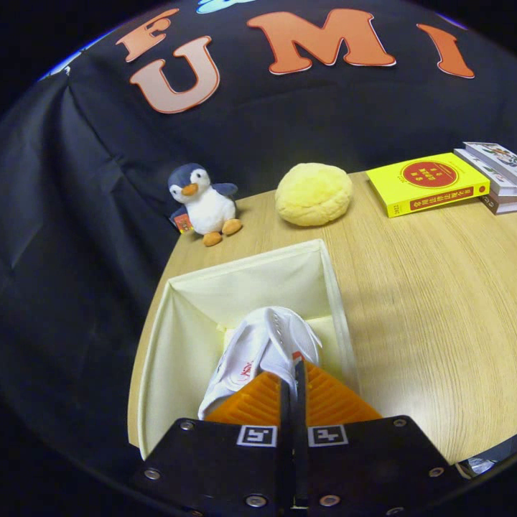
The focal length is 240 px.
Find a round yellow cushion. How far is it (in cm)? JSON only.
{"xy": [314, 194], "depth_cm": 41.9}
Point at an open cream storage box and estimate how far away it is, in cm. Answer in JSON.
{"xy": [169, 337], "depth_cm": 22.4}
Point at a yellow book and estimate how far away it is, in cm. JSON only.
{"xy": [426, 183], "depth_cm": 41.4}
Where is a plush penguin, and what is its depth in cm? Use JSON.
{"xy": [203, 203], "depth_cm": 50.5}
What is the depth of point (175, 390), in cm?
19.9
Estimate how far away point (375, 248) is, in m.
0.407
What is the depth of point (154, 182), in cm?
74.2
